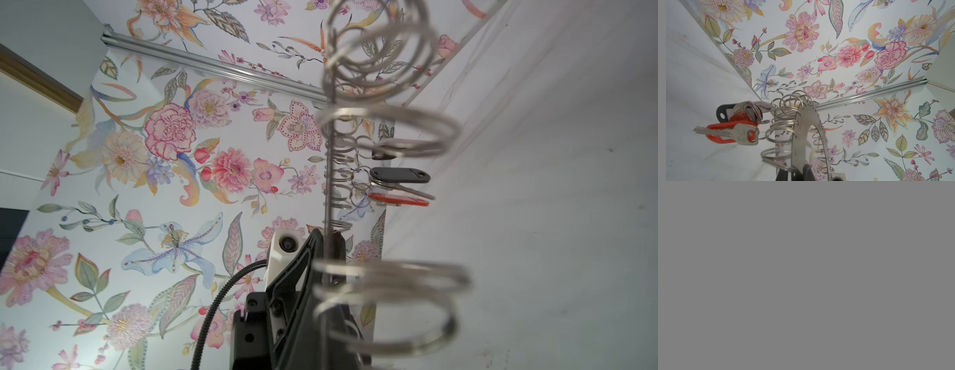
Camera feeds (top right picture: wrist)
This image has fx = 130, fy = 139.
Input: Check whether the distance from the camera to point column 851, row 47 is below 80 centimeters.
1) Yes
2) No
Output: 1
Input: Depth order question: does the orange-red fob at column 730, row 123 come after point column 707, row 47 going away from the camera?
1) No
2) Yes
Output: 1
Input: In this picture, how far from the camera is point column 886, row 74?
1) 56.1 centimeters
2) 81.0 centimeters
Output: 2
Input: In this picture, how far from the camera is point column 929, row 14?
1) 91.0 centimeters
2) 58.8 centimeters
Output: 2
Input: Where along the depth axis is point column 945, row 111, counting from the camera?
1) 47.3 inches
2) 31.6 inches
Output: 2
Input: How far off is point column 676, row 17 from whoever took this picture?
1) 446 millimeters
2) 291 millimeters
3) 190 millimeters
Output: 2
